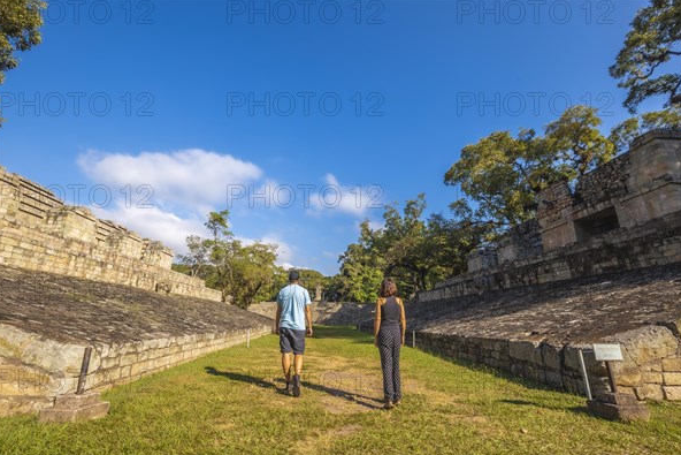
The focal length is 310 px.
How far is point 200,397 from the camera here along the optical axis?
444cm

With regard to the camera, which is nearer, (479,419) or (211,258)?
(479,419)

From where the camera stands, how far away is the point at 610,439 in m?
2.93

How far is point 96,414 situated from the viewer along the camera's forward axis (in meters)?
3.44

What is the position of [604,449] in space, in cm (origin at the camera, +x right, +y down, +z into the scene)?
(237, 199, 276)

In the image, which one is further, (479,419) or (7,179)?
(7,179)

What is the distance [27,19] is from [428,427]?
46.5 ft

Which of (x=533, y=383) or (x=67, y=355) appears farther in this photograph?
(x=533, y=383)

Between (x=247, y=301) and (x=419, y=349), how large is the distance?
87.8 feet

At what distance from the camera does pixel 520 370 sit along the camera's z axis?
5.72 metres

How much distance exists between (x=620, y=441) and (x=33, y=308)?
802 centimetres

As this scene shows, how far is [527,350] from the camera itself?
5.53 m

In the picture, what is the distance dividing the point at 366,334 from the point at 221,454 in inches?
718

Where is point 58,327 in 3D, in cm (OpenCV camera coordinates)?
(-410, 145, 444)

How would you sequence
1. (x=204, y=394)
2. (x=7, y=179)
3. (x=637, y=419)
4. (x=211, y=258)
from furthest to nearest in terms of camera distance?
1. (x=211, y=258)
2. (x=7, y=179)
3. (x=204, y=394)
4. (x=637, y=419)

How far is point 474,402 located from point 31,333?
5.85m

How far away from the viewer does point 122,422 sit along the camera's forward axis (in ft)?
11.0

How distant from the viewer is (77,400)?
3355mm

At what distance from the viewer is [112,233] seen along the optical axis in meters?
14.3

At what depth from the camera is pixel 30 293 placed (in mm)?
5917

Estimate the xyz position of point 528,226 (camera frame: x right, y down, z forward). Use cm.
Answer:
(1141, -7, 1867)

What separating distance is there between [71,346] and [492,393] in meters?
5.91

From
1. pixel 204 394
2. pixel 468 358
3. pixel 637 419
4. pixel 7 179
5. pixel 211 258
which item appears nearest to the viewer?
pixel 637 419
